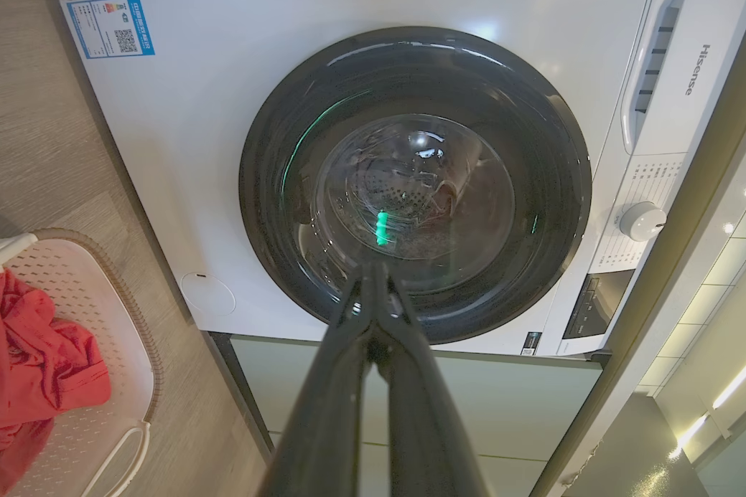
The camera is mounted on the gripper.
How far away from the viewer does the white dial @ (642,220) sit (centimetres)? 46.6 centimetres.
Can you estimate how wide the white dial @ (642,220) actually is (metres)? The white dial @ (642,220): about 0.056 metres.
